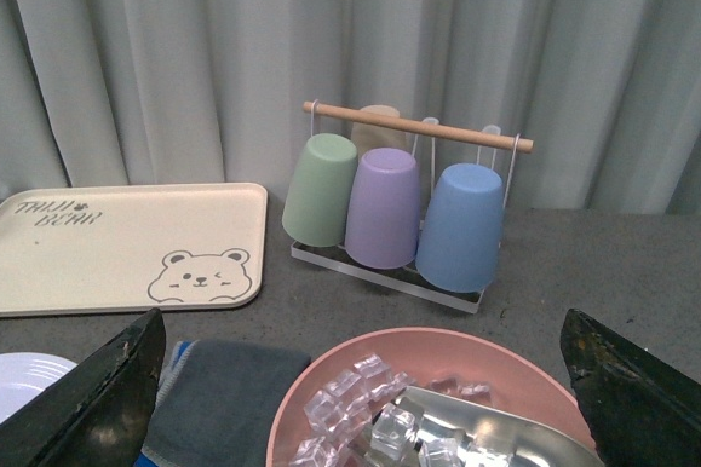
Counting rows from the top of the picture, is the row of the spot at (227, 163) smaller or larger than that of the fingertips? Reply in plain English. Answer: The row number is smaller for the spot at (227, 163).
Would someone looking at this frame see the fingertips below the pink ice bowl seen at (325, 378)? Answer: No.
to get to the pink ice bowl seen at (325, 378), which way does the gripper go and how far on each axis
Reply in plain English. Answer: You'd move 0.0 inches to the left, 7.5 inches down and 5.9 inches forward.
